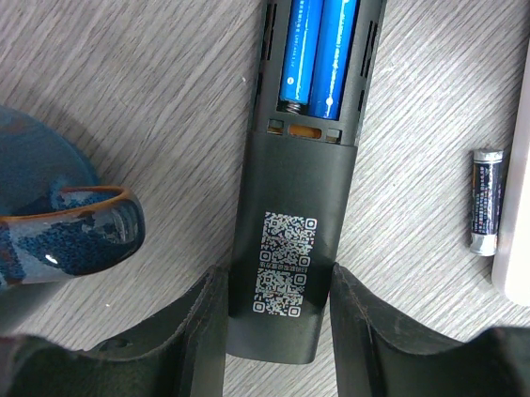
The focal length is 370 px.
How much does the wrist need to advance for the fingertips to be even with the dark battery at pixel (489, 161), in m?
0.024 metres
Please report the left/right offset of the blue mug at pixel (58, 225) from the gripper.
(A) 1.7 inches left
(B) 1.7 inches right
(A) 1.7 inches left
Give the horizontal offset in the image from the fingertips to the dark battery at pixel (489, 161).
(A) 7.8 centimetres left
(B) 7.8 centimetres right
(B) 7.8 centimetres right
